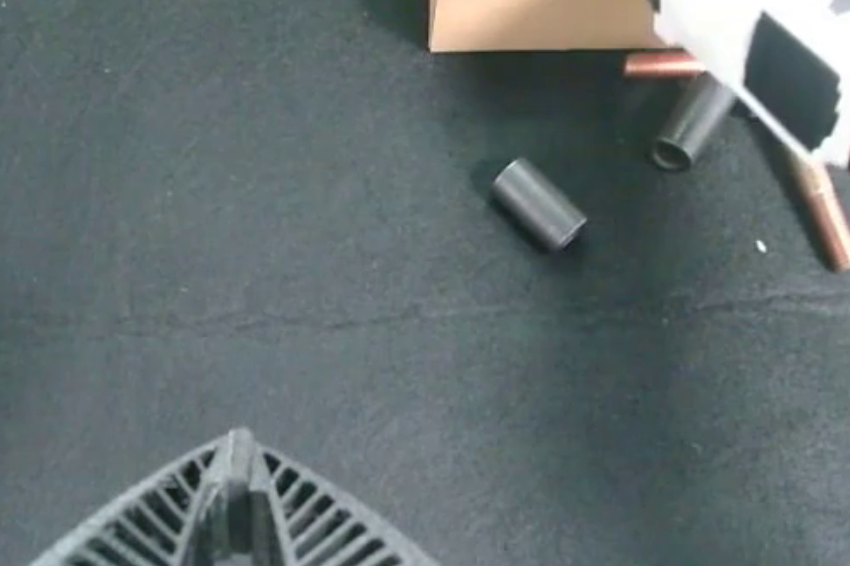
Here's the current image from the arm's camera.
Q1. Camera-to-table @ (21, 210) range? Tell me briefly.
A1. Roughly 31 cm from the viewpoint.

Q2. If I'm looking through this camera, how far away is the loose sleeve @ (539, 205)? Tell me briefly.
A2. Roughly 28 cm.

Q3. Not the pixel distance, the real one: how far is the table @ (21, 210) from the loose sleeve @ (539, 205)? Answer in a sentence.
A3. It comes to 20 cm.

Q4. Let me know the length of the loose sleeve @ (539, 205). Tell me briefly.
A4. Best guess, 3 cm.

